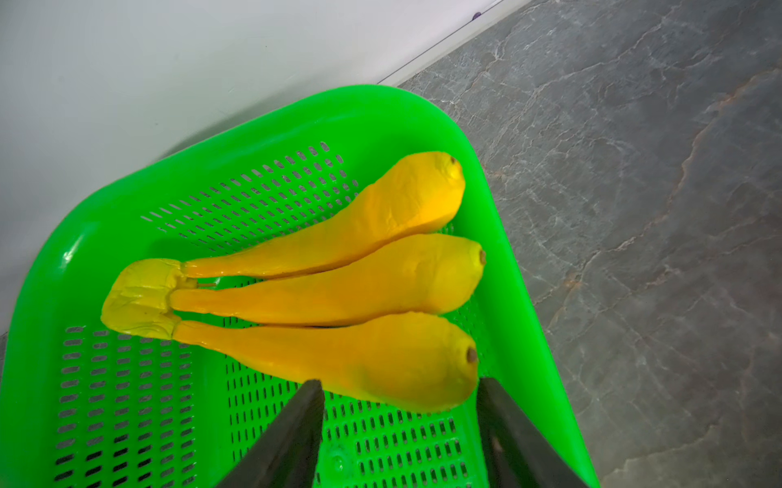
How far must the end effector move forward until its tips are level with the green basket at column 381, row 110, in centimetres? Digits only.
8.0

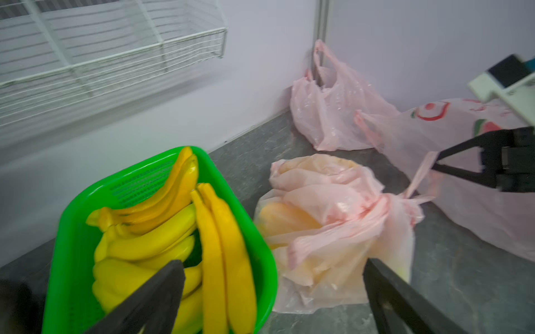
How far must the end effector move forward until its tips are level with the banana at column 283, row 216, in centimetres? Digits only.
16.7

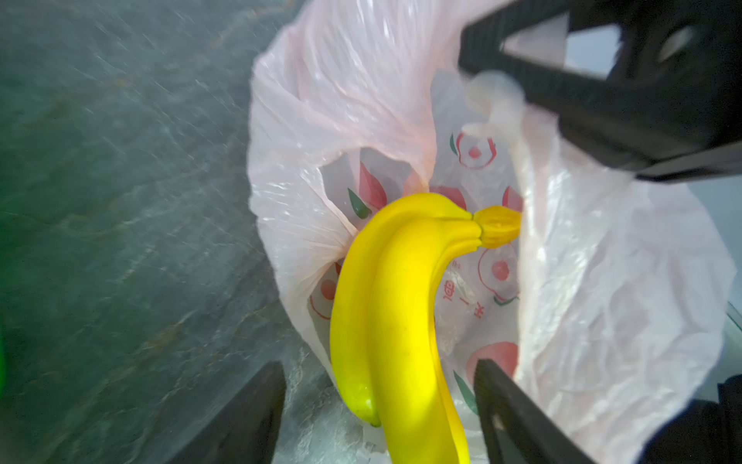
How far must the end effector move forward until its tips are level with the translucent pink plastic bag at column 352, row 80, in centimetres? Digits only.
6.9

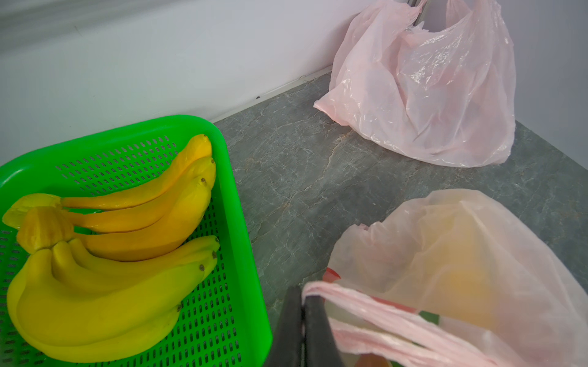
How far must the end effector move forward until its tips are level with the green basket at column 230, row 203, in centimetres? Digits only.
11.3

